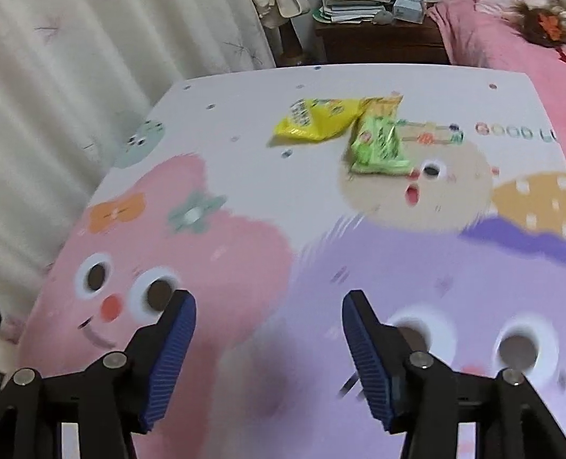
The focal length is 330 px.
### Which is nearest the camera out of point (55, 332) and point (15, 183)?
point (55, 332)

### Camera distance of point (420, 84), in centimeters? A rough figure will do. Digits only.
41

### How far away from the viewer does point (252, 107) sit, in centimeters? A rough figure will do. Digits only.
48

